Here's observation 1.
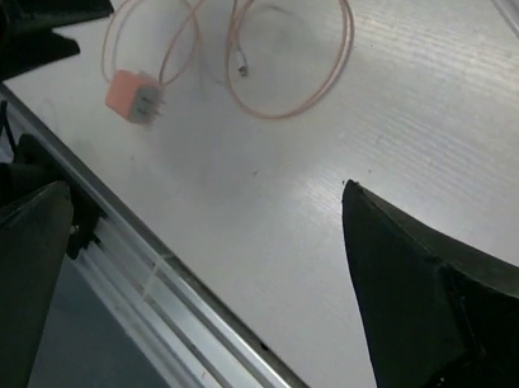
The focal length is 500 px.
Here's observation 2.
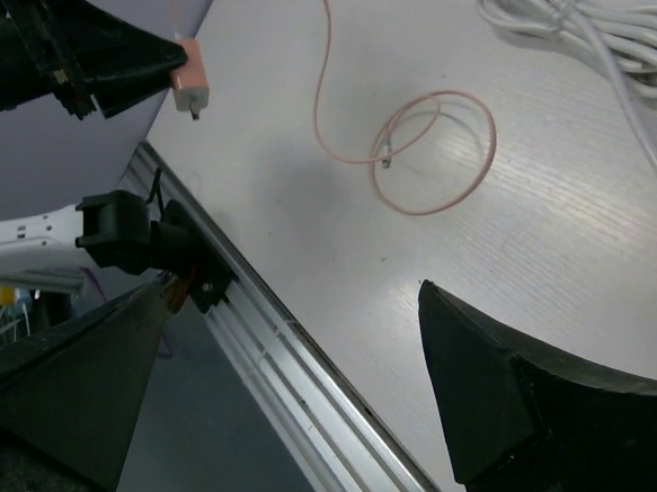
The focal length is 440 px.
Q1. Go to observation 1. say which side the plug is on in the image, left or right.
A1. left

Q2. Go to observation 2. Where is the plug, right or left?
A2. left

